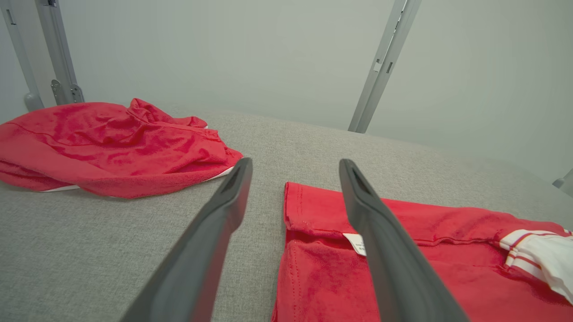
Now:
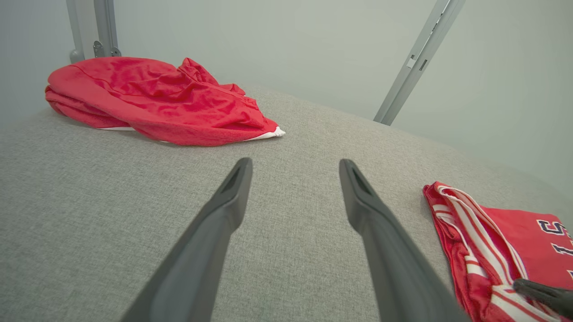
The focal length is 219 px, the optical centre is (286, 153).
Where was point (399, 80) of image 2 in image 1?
[368, 85]
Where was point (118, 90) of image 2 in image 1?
[64, 142]
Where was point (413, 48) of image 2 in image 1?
[378, 52]
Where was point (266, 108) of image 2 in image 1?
[231, 137]
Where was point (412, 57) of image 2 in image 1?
[378, 61]
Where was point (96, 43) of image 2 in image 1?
[53, 81]
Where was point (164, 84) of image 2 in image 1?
[114, 129]
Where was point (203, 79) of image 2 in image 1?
[155, 119]
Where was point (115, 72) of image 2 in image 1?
[59, 122]
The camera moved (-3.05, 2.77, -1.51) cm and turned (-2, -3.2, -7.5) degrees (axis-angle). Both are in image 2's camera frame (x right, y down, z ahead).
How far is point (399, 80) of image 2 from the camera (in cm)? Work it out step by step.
Match in image 1: (368, 85)
Lens distortion: small
Corrected for the turn = (368, 85) rotated by (2, 3.2, 7.5) degrees = (392, 87)
Disparity in x = 392 - 399 = -7 px, too small to triangulate
Depth ~ 72.7 cm
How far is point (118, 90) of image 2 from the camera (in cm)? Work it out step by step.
Match in image 1: (64, 142)
Lens distortion: too large to triangulate
Depth ~ 29.6 cm
